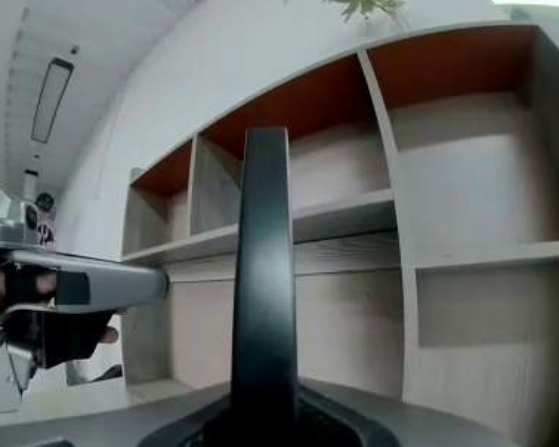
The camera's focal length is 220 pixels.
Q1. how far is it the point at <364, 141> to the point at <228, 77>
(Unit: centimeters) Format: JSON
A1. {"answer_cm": 52.9}

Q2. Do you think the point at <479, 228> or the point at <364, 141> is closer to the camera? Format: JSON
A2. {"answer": "point at <479, 228>"}

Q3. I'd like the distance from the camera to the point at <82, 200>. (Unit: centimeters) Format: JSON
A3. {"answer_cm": 162.1}

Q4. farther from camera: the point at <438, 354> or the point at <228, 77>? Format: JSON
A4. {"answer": "point at <228, 77>"}

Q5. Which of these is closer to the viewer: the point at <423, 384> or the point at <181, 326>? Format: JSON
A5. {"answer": "point at <423, 384>"}

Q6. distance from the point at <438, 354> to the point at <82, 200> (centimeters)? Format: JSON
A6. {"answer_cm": 245.5}

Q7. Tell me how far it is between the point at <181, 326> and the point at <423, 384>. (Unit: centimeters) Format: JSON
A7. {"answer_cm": 54.6}

